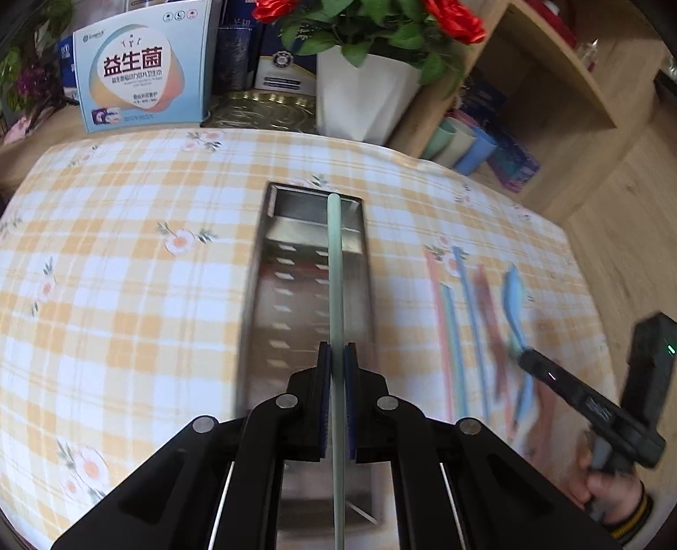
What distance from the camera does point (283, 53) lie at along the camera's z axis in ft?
1.372

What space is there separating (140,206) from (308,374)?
0.268 meters

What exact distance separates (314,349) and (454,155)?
45.8 cm

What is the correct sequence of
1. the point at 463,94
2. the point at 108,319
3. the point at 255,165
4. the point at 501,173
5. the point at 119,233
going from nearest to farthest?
1. the point at 108,319
2. the point at 119,233
3. the point at 255,165
4. the point at 463,94
5. the point at 501,173

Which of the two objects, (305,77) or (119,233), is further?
(305,77)

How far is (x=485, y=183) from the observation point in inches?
21.48

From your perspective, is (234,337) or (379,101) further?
(379,101)

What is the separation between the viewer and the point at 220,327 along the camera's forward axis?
197mm

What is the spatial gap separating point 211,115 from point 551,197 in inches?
30.08

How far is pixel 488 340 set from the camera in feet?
0.888

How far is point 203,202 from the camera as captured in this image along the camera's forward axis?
255mm

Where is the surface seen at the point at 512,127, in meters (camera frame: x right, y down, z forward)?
(0.511, -0.436, 0.583)

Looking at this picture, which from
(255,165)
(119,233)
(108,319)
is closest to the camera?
(108,319)

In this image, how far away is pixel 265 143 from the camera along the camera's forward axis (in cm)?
33.5

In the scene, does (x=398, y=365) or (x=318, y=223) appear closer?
(x=398, y=365)

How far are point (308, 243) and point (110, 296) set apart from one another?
199mm

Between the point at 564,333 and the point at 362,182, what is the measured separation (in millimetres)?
418

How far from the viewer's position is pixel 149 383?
0.155 meters

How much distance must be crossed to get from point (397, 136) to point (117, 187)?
17.02 inches

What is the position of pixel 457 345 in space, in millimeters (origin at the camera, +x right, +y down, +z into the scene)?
(123, 72, 254)

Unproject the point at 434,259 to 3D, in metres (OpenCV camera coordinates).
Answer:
(0.114, -0.018, 0.308)

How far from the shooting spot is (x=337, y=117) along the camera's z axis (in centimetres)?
35.8

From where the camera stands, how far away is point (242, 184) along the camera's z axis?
0.283 meters
